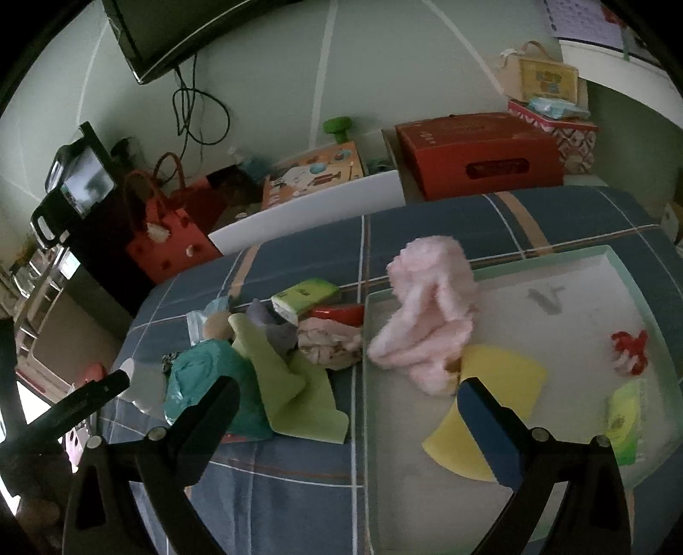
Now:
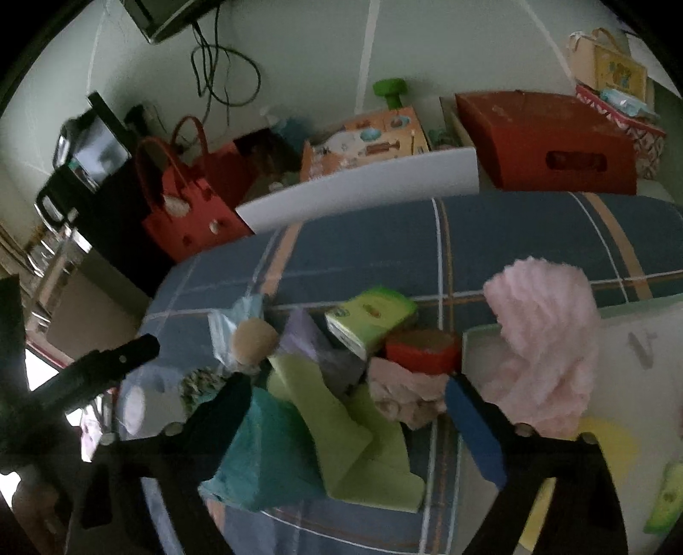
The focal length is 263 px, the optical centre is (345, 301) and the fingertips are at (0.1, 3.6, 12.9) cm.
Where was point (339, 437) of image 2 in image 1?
[278, 378]
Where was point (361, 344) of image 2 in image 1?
[294, 313]
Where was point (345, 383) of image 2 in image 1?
[287, 347]
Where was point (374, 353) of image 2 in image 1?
[302, 318]
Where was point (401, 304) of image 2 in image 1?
[326, 287]
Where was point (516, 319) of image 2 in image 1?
[406, 282]
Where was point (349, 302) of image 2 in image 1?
[289, 288]
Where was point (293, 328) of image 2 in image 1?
[249, 313]
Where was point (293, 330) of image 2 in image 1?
[249, 314]
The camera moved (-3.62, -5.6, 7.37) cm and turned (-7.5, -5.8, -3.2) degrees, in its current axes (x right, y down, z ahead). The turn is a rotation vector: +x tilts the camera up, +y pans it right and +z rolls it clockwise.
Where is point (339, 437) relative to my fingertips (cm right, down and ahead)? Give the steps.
In image 1: (278, 378)
Lens distortion: too large to triangulate
Depth ≈ 15.6 cm
Right of the camera ≈ -0.5 cm
Down from the camera ≈ 8.9 cm
Offset = (right, down, depth) − fingertips = (-0.5, 8.9, 15.6) − (0.1, 3.6, 12.9) = (-0.6, 5.3, 2.7) cm
Between the fingers? no
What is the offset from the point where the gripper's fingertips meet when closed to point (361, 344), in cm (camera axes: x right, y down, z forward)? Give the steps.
In image 1: (294, 313)
Lens distortion: small
Without the rotation = (294, 313) rotated by (7.5, 5.8, 3.2) degrees = (321, 276)
Parallax in y = 276 − 344 = -68 px
Pixels from centre = 276 − 301 = -25 px
Depth = (focal length × move down − pixels from centre × move ahead) ÷ parallax = (263 × (-5.6) − (-25) × 7.37) ÷ (-68) = (-1472.8 − (-184.25)) ÷ (-68) = -1288.55 ÷ (-68) = 18.9 cm
Right of the camera = (x − centre x) × depth ÷ focal length = (361 − 345) × 18.9 ÷ 263 = 1.1 cm
Down from the camera = (y − centre y) × depth ÷ focal length = (344 − 301) × 18.9 ÷ 263 = 3.1 cm
Offset = (right, down, depth) − fingertips = (1.1, 3.1, 18.9) − (0.1, 3.6, 12.9) = (1.0, -0.5, 6.0) cm
Between the fingers? no
